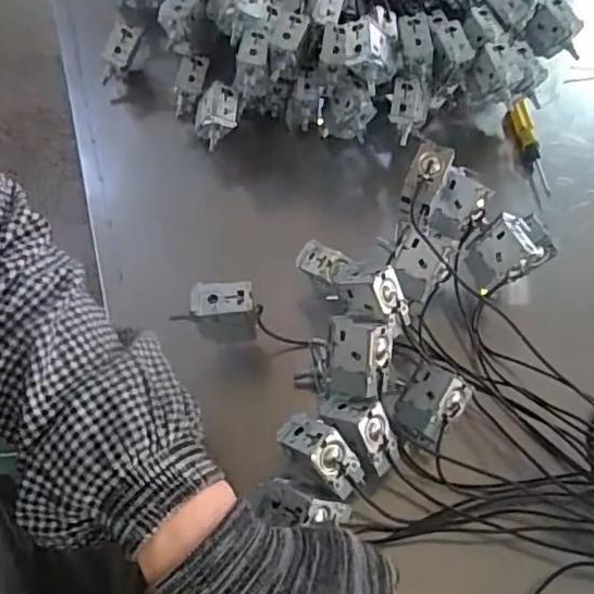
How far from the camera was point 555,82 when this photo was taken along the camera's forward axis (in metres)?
0.610

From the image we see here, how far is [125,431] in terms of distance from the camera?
0.288m

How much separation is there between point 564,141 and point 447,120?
0.371ft

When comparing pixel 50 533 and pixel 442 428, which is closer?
pixel 50 533

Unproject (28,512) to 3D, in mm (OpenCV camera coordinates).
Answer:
(-120, 97, 291)

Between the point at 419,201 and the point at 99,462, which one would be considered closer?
the point at 99,462

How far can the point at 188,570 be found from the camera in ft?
0.889

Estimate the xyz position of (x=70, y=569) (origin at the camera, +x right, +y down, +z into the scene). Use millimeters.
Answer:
(-141, 171, 402)

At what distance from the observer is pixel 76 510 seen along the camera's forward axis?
0.287 meters

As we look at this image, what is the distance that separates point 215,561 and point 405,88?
0.412 metres

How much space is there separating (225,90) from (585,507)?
0.424m

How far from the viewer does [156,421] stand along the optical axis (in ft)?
0.982

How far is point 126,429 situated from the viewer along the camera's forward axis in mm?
288

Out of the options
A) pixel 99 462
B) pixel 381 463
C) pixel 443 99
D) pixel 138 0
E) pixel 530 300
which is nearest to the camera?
pixel 99 462

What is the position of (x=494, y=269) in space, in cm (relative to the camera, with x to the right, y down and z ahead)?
(14.2, -2.0, 43.3)

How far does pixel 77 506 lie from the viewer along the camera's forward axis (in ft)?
0.938

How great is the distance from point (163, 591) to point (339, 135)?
413 mm

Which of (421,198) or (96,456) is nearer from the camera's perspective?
(96,456)

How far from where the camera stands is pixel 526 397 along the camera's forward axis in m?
0.412

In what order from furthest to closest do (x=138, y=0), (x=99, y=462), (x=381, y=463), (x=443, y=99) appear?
(x=138, y=0) > (x=443, y=99) > (x=381, y=463) > (x=99, y=462)

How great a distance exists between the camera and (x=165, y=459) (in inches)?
11.55

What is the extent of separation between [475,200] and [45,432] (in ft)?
1.033

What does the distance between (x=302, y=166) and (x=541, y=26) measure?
0.252 metres
